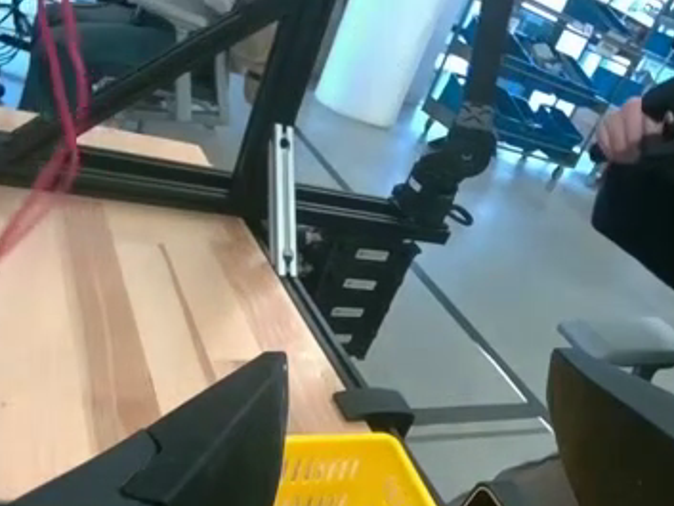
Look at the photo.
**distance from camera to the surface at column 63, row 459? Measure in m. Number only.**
0.327

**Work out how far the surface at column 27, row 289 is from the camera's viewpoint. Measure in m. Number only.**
0.440

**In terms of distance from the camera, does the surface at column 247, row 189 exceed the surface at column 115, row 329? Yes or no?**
yes

